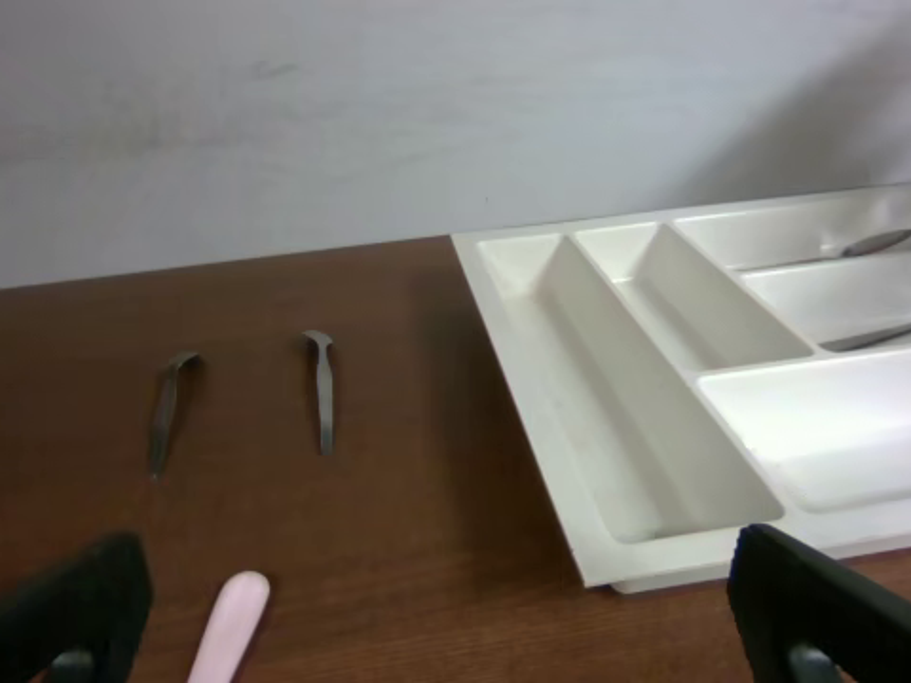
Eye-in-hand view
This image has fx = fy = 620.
Please report the distance between the fingertips and the pink handle at pixel (238,609).
Answer: 21.6 centimetres.
